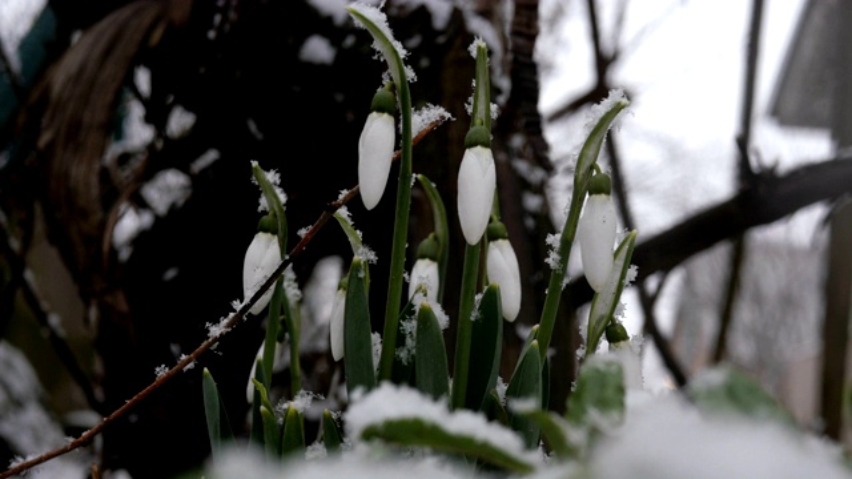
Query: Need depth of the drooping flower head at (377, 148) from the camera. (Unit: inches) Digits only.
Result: 9.6
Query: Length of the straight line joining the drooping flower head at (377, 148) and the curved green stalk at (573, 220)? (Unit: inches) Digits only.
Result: 1.6
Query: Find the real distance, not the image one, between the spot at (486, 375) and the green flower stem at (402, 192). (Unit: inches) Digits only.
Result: 1.6
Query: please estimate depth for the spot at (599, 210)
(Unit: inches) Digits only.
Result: 9.7
